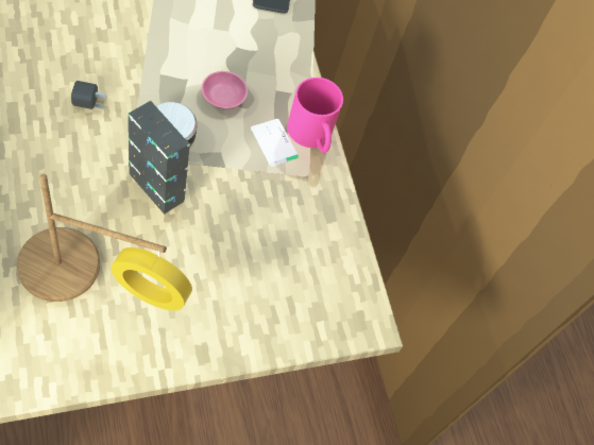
[request] depth of the point at column 150, row 422
Answer in m. Round it.
[reply] 2.2
[request] In terms of distance from the camera, does the mug @ column 317, row 102 exceed the point at column 140, row 406?
[reply] No
[request] Guess how far the point at column 92, row 177 is from the lens. Answer in m. Round it.
[reply] 1.4
